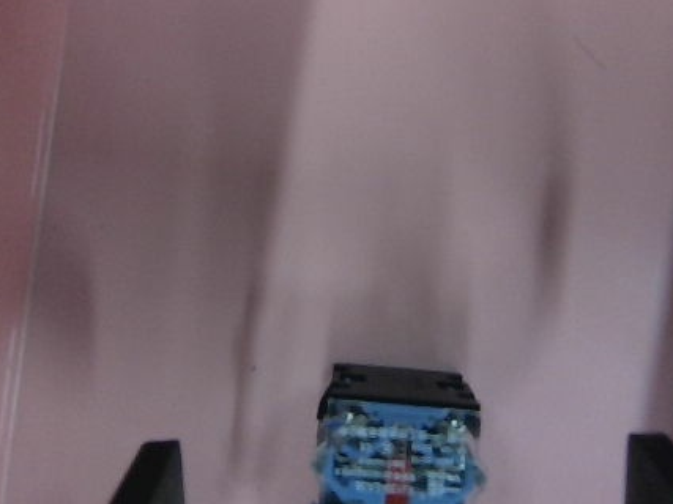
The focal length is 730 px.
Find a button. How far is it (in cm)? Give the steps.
Location: (397, 463)
Edge pixels: (314, 465), (478, 465)
Size in pixels = 478 - 314 = 164 px
Actual size ~ 3.5 cm
Depth = focal length * actual size / size in pixels = 730 * 3.5 / 164 = 15.6 cm
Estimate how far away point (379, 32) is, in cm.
17.8
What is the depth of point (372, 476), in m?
0.153
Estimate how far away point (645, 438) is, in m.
0.140
